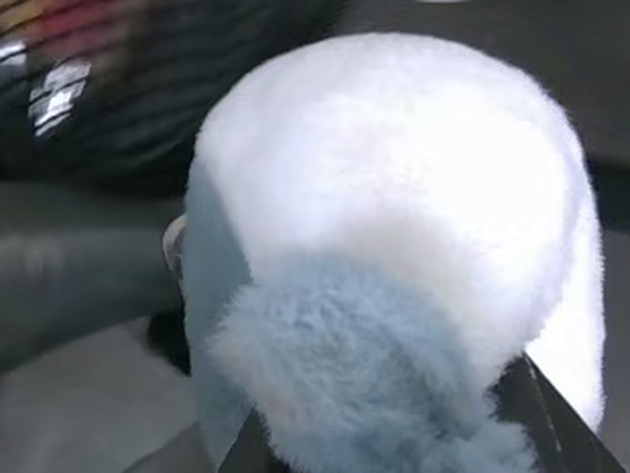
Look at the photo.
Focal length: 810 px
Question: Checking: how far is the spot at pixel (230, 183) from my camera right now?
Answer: around 9.4 centimeters

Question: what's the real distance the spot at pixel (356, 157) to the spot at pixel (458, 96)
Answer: around 1.6 centimeters

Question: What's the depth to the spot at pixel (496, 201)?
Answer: around 8.6 centimeters

